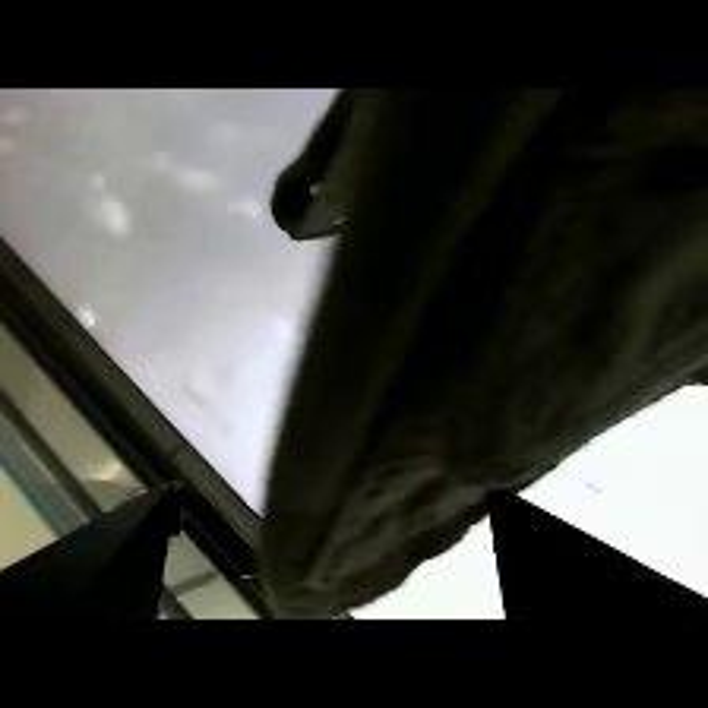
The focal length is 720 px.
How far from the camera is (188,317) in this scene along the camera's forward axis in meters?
0.38

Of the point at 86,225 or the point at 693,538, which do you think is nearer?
the point at 693,538

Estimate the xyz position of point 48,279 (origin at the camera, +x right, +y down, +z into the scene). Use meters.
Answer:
(-0.147, -0.065, 0.414)

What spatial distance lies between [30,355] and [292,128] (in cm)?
19.3

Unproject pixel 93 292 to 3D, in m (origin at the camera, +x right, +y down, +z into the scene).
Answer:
(-0.119, -0.056, 0.402)

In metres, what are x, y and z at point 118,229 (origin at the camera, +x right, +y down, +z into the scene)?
(-0.104, -0.090, 0.398)

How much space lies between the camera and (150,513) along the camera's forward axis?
148 mm

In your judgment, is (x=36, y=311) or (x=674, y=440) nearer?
(x=674, y=440)

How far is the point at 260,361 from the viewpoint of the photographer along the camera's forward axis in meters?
0.36

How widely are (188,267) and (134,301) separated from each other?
0.04 metres

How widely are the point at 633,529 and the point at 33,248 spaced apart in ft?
1.14

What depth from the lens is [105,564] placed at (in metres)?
0.12

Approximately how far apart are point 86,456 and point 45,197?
153 millimetres

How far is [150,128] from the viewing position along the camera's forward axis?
0.40 m

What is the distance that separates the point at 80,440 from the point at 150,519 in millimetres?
269

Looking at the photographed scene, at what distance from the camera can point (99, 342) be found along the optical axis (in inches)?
15.72

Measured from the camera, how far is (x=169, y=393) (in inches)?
14.97

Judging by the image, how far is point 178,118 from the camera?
38.9 centimetres

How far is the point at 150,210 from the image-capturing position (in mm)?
391

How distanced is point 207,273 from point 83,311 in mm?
80
